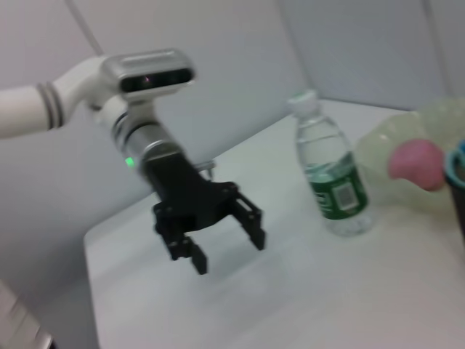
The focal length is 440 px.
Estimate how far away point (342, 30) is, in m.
0.793
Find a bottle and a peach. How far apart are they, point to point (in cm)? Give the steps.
Bottle: at (330, 178), depth ~ 49.0 cm
Peach: at (418, 162), depth ~ 51.5 cm
Gap across the image ~ 10.7 cm
Depth gap = 51.5 - 49.0 = 2.5 cm
Distance = sqrt(gap across the image**2 + depth gap**2) = sqrt(10.7**2 + 2.5**2) = 11.0 cm
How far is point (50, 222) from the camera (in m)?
0.883
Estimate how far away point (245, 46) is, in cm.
94.1
